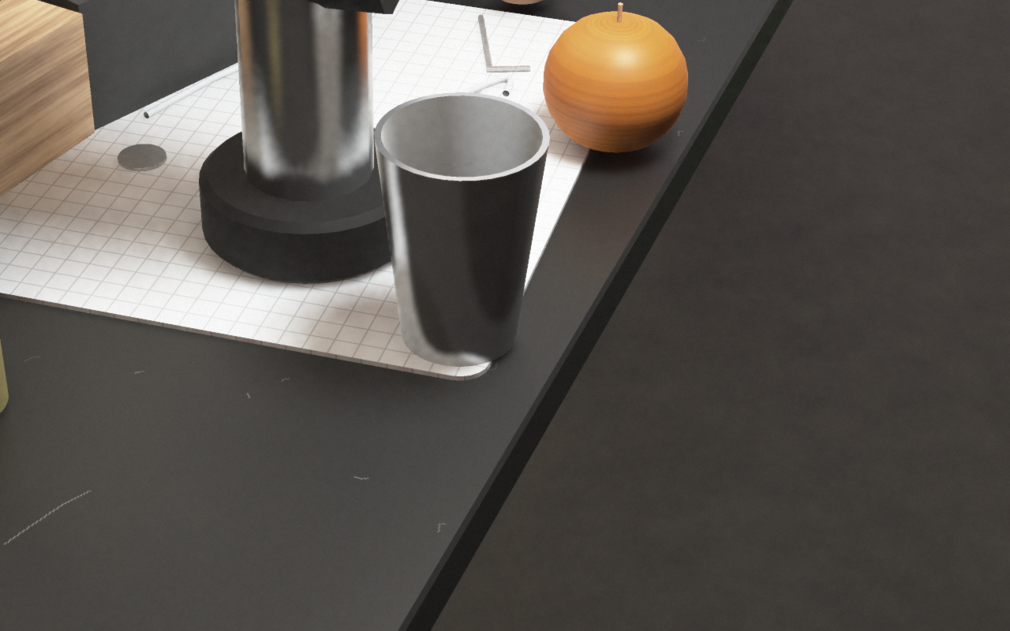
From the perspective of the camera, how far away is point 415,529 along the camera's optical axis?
0.822 metres

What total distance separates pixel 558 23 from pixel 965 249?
1.427 m

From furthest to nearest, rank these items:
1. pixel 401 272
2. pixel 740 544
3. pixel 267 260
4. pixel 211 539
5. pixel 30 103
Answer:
pixel 740 544
pixel 30 103
pixel 267 260
pixel 401 272
pixel 211 539

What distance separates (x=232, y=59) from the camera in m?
1.137

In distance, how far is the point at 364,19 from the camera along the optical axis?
922 mm

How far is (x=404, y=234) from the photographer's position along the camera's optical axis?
0.872 m

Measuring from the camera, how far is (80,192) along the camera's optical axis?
1.024 m

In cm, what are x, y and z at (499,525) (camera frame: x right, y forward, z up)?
(-0.5, 205.9, -21.6)

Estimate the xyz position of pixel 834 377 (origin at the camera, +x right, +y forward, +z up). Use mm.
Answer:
(375, 2282, -71)

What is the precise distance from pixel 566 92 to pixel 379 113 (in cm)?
11.9

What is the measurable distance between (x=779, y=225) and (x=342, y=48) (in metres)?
1.679

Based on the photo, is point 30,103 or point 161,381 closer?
point 161,381

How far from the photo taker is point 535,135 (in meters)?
0.885

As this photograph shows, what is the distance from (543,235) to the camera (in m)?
1.002

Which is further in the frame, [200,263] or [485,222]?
[200,263]

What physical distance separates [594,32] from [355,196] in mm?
165

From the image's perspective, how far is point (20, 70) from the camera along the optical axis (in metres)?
1.001

